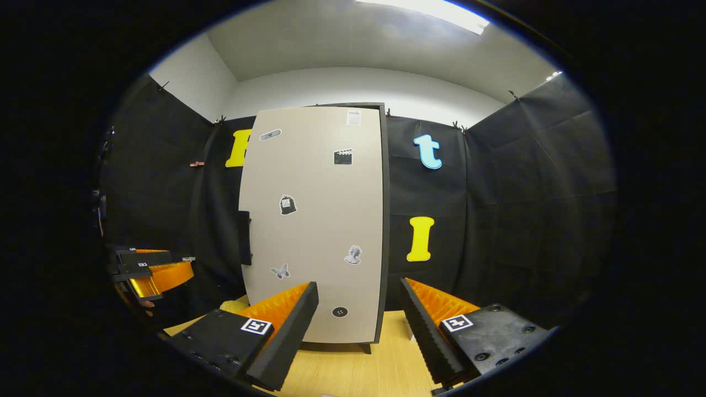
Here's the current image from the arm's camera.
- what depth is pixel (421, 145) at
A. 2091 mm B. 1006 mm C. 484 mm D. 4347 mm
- B
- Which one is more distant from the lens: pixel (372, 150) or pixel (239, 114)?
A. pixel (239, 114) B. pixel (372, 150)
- A
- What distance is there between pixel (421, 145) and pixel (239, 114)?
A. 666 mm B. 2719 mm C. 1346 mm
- C
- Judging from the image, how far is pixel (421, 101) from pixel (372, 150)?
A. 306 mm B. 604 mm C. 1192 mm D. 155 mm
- C
